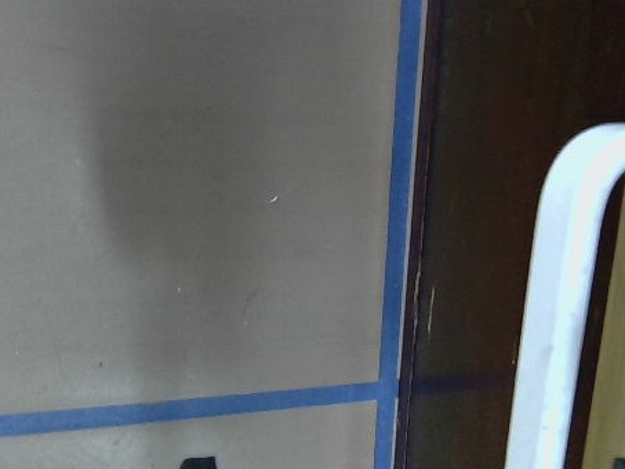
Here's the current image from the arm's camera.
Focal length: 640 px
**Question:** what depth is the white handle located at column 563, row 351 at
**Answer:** Around 13.9 cm.

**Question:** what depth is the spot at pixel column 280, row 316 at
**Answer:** Around 29.6 cm.

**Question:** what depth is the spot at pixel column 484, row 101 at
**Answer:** Around 23.8 cm.

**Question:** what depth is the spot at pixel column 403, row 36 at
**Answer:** Around 28.4 cm.

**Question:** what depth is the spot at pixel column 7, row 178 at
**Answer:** Around 25.8 cm.

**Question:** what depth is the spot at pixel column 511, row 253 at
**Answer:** Around 22.4 cm.

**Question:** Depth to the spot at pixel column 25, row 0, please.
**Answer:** Around 24.9 cm.

